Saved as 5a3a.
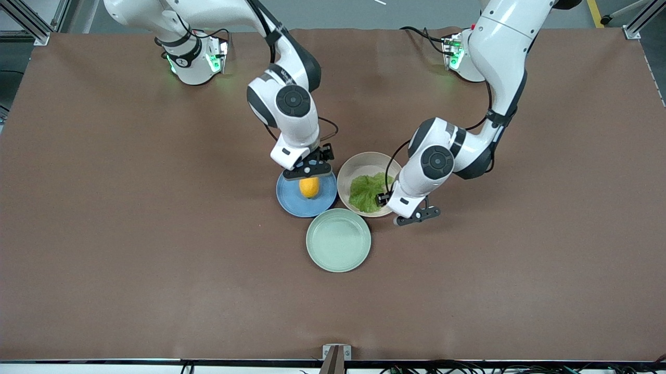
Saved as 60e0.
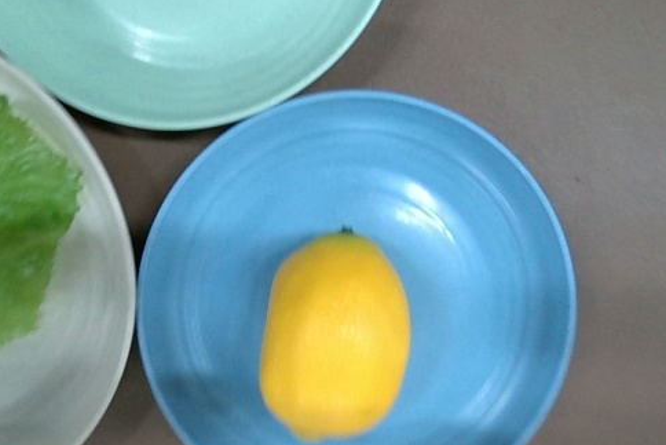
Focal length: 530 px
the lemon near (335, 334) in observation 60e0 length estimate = 8.4 cm
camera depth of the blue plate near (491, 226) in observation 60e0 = 24.3 cm
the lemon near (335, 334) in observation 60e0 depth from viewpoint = 20.2 cm
